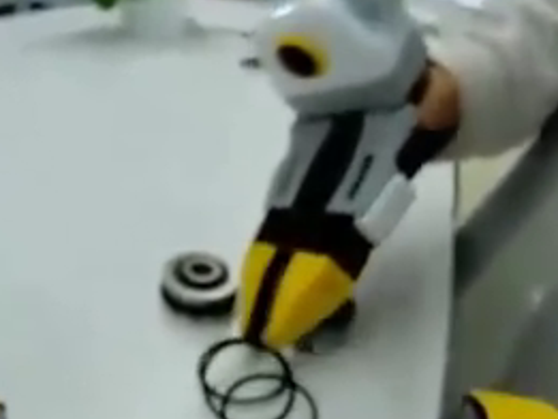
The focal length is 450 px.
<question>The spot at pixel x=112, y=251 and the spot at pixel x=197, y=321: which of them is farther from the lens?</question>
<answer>the spot at pixel x=112, y=251</answer>
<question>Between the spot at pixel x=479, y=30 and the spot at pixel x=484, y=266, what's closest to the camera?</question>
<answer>the spot at pixel x=479, y=30</answer>
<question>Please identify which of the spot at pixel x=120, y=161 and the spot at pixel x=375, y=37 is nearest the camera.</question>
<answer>the spot at pixel x=375, y=37</answer>
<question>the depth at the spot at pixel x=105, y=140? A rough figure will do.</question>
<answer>approximately 41 cm</answer>
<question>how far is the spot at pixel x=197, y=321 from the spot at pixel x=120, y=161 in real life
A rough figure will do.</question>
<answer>approximately 20 cm</answer>
